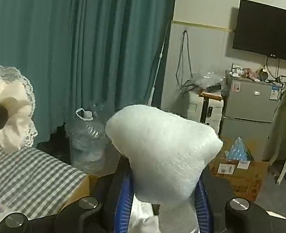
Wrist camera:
How far away from the viewer does the surface at (39,142) sit, in m? Digits only.
1.94
What's the range from the camera to the white fluffy wad at (163,148), in m? Digits only.
0.10
Relative to the camera, is the surface at (105,96) nearer than the surface at (103,145)? Return a boolean.
false
Camera distance of the surface at (177,83), in m? Digits only.
2.17
please estimate depth for the surface at (284,179)
(in m) Digits only.
1.86
Give an estimate of the distance between the white fluffy wad at (163,148) and the surface at (177,83). (in m) Digits only.
2.11
